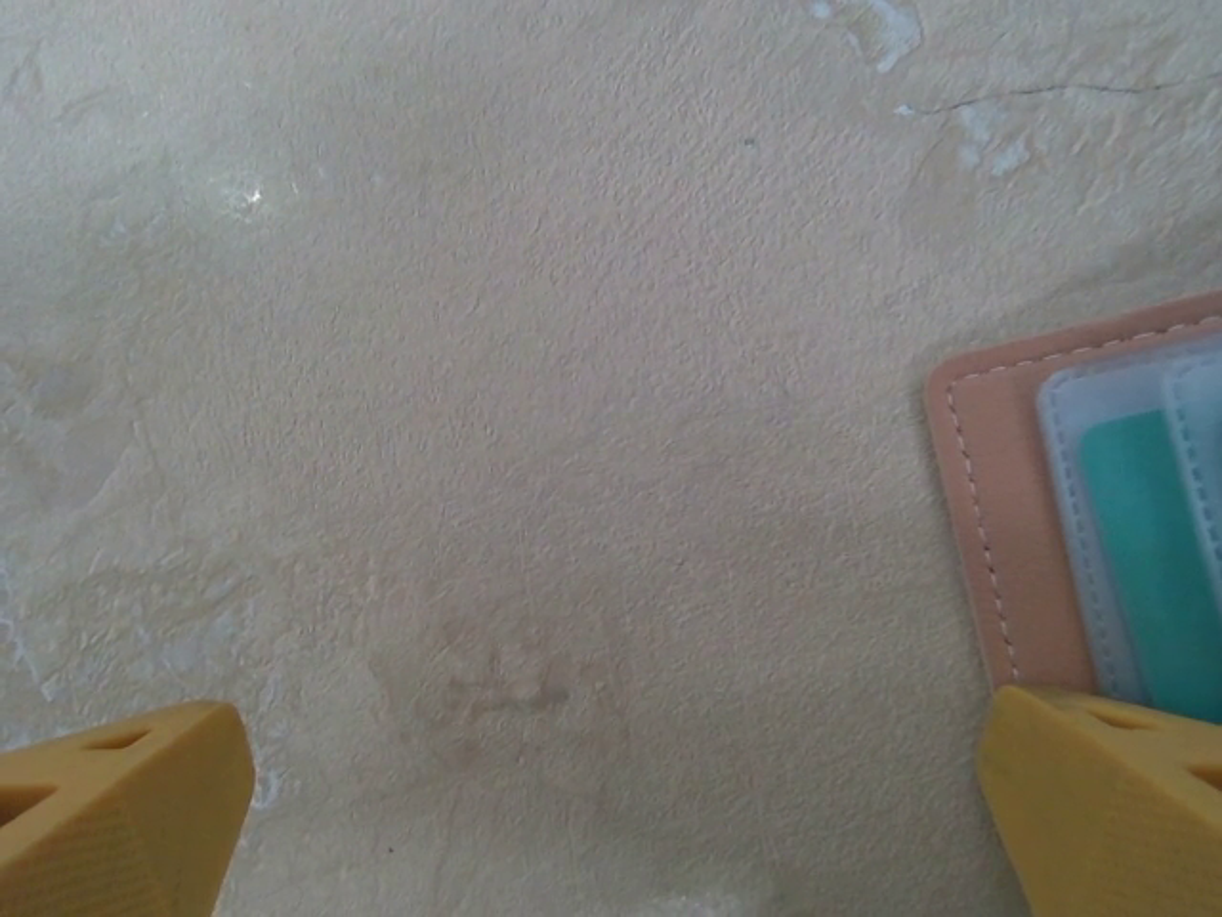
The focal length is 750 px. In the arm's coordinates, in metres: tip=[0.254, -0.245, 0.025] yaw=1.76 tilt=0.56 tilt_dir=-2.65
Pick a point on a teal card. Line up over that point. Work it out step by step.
Teal card: at (1146, 554)
Where the gripper would land: (625, 702)
Error right in the picture ≈ 0.063 m
Error up in the picture ≈ 0.022 m
Picture right, in the arm's axes = (cos(yaw), sin(yaw)) = (cos(1.76), sin(1.76)) = (-0.188, 0.982)
Picture up, in the arm's axes = (-sin(yaw), cos(yaw)) = (-0.982, -0.188)
Move = error right × picture right + error up × picture up = 0.063 × (-0.188, 0.982) + 0.022 × (-0.982, -0.188) = (-0.033, 0.058) m
Goal = tip + move = (0.254, -0.245) + (-0.033, 0.058) = (0.221, -0.187) m
Distance to move = √((-0.033)² + 0.058²) = 0.067 m
Already lined up (within 0.02 m)? 0.067 ≥ 0.02, so no
